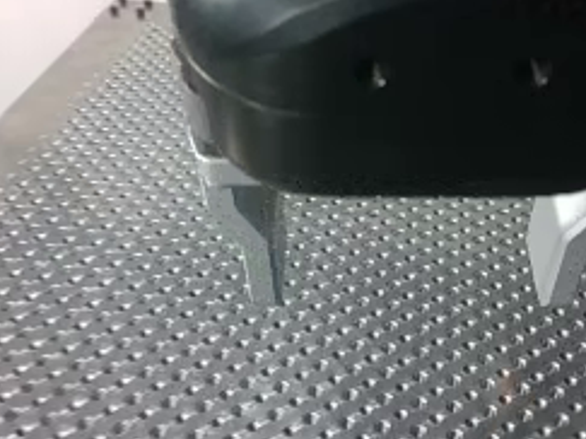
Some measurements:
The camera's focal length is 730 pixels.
**Along the camera's optical axis, how much farther is the surface at (x=44, y=13) than the surface at (x=302, y=225)? (Unit: cm) A rough figure will do. Return JSON.**
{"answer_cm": 88}

**Tell me whether the surface at (x=18, y=27) is closer to the camera than the surface at (x=124, y=309). Return JSON.**
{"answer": false}

**Please tell me the depth of the surface at (x=114, y=346) as seen from the camera. (Unit: cm) A rough figure will do. Return JSON.**
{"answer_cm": 45}

**Can you tell how far the surface at (x=435, y=288) is from the camera? (Unit: cm) A rough figure will do. Return JSON.**
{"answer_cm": 49}

**Give me the depth of the surface at (x=3, y=264). (Unit: cm) A rough figure will do. Return JSON.**
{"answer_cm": 51}

